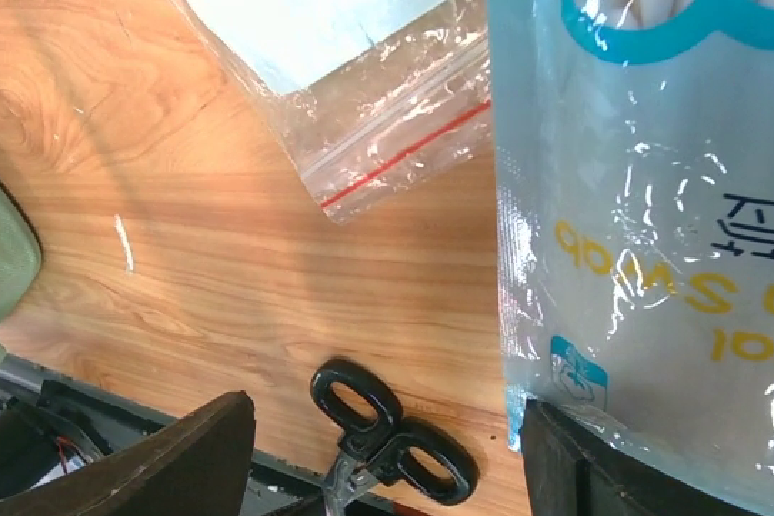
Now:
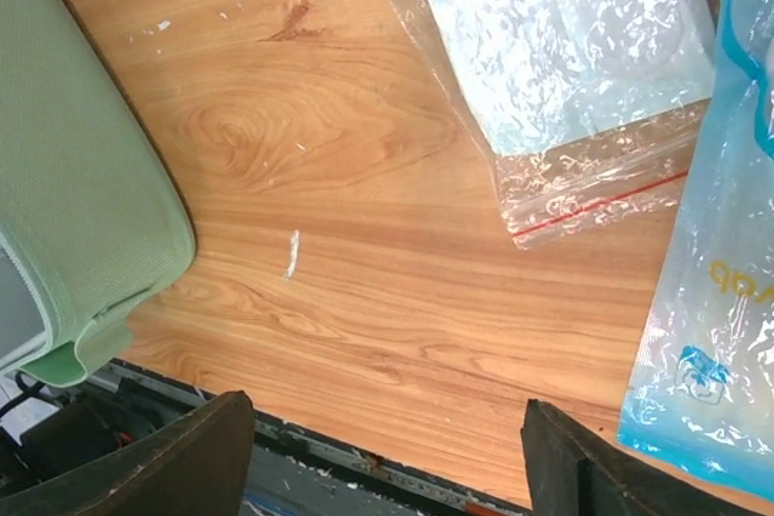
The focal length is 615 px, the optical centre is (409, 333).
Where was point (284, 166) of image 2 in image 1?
[74, 137]
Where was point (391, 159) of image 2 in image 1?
[171, 116]
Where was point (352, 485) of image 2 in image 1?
[272, 488]
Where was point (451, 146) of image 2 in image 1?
[224, 89]
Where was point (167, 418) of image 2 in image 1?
[94, 420]
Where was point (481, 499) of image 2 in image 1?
[397, 504]
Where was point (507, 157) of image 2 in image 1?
[281, 98]
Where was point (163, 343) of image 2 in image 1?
[59, 346]
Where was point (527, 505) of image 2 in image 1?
[439, 514]
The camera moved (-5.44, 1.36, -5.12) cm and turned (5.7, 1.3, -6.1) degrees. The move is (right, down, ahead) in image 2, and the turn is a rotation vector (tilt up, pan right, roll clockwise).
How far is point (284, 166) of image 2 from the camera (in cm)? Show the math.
Same point in image 1: (74, 137)
Lens distortion: small
With the camera's turn undone = (74, 137) rotated by (-5.7, -1.3, 6.1) degrees = (85, 166)
Parallax in x = 85 - 284 = -199 px
Pixels from centre = 85 - 409 = -324 px
Depth = (focal length × move right - pixels from centre × move ahead) / parallax = (615 × (-5.44) - (-324) × (-5.12)) / (-199) = (-3345.6 - 1658.88) / (-199) = -5004.48 / (-199) = 25.1 cm
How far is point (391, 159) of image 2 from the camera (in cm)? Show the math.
Same point in image 1: (171, 116)
Lens distortion: small
With the camera's turn undone = (171, 116) rotated by (-5.7, -1.3, 6.1) degrees = (183, 157)
Parallax in x = 183 - 391 = -208 px
Pixels from centre = 183 - 409 = -226 px
Depth = (focal length × move right - pixels from centre × move ahead) / parallax = (615 × (-5.44) - (-226) × (-5.12)) / (-208) = (-3345.6 - 1157.12) / (-208) = -4502.72 / (-208) = 21.6 cm
